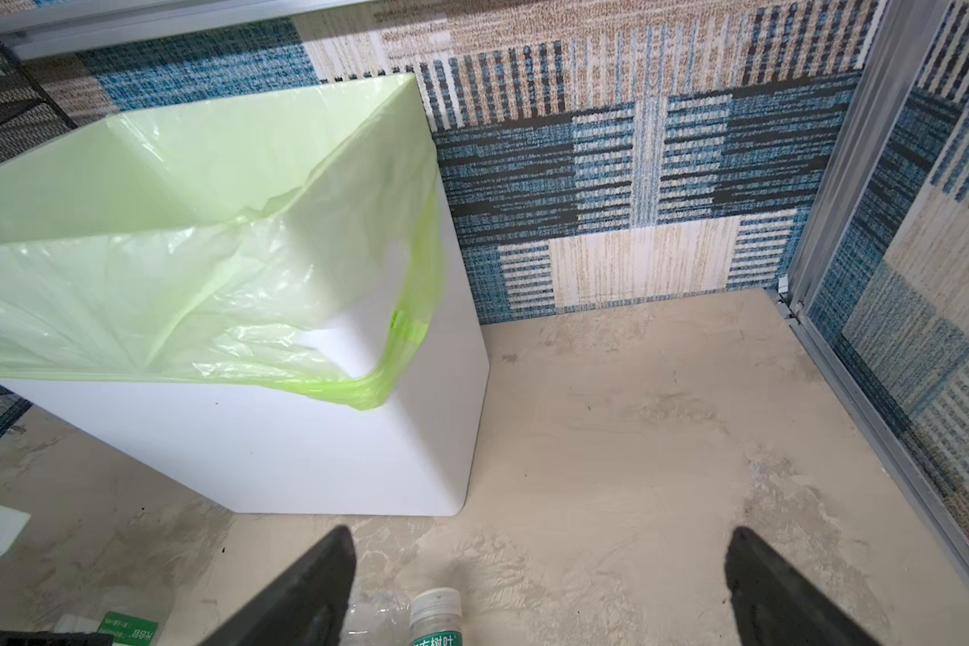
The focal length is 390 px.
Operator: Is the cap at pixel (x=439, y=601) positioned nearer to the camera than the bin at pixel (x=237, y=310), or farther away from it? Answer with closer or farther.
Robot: Farther.
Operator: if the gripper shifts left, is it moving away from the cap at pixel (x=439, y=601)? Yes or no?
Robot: No.
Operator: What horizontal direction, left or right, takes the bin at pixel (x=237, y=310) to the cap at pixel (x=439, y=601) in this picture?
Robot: Right.
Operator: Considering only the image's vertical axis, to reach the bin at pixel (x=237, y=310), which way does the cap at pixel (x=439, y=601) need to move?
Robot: Up.
